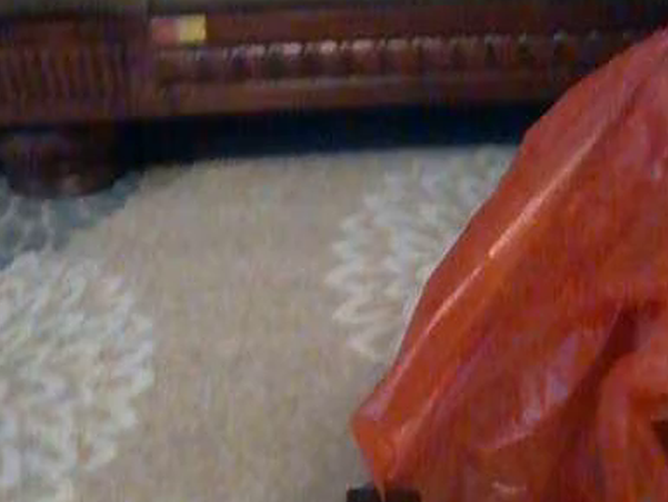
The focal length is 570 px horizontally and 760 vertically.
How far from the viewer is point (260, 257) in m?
0.61

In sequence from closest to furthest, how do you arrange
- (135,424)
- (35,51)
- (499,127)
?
(135,424) < (35,51) < (499,127)

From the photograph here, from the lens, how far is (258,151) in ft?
2.57

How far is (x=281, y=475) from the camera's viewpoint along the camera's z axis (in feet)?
1.36

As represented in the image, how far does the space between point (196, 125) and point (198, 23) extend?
234 millimetres

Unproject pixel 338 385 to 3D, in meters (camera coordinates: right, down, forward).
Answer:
(0.004, 0.086, 0.477)

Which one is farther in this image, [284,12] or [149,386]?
[284,12]

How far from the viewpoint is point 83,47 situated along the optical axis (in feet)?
2.06

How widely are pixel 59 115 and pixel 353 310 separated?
0.38 meters

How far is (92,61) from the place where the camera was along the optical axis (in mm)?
633

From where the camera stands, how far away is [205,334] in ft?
1.73

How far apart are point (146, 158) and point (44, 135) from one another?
13.1cm

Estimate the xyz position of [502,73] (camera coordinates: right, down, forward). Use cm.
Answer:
(19.6, -15.3, 66.1)

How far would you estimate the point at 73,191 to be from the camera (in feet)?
2.33

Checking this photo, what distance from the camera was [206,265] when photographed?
1.979 feet

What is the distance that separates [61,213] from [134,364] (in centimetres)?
25.7

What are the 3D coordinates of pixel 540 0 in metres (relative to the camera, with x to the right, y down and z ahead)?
(0.233, -0.209, 0.643)

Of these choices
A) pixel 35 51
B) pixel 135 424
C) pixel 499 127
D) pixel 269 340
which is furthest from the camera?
pixel 499 127

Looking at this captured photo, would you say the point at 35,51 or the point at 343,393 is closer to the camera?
the point at 343,393

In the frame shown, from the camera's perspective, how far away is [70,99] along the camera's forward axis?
2.115 feet

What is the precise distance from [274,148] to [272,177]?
6.5 cm

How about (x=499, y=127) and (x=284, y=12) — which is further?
(x=499, y=127)

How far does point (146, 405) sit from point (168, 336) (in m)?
0.07
